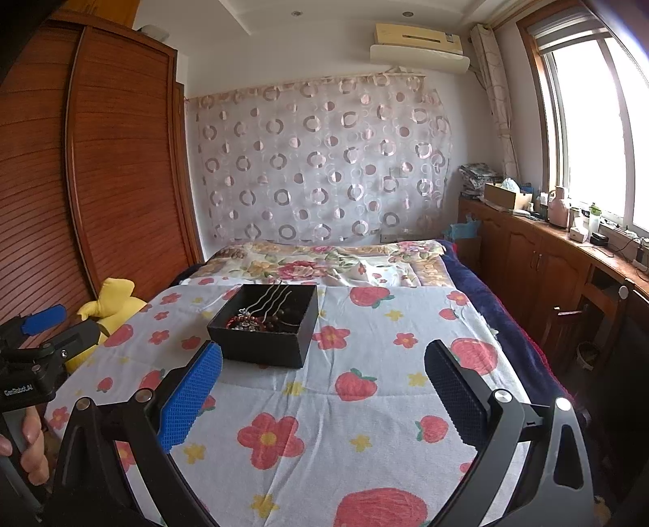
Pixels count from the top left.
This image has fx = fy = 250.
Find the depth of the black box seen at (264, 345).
I'd say 0.293 meters.
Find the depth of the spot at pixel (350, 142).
I'd say 1.871 meters.
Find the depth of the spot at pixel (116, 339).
I'd say 0.349 meters.
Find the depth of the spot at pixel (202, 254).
I'd say 2.359 meters.
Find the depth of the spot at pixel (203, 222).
I'd say 2.225 meters.
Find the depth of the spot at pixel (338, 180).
I'd say 2.017 meters.
